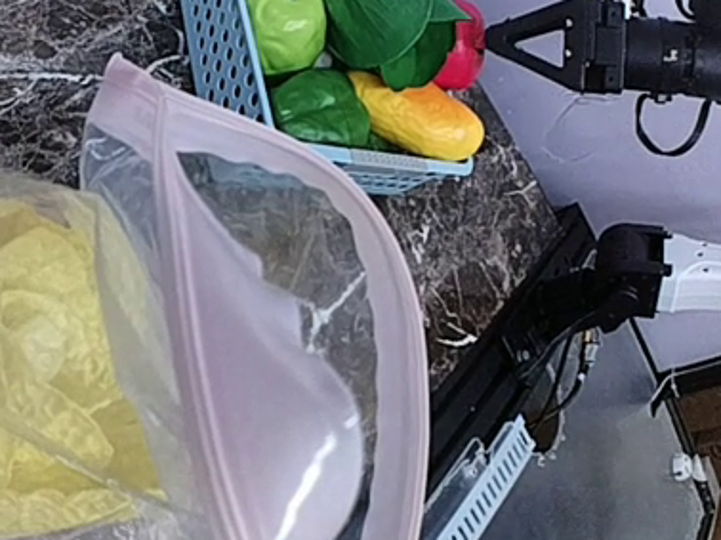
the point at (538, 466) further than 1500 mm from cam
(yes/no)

no

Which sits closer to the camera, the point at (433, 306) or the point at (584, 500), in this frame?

the point at (433, 306)

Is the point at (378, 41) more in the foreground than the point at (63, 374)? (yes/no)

no

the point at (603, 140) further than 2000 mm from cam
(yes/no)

no

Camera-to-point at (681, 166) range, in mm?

around 741 mm

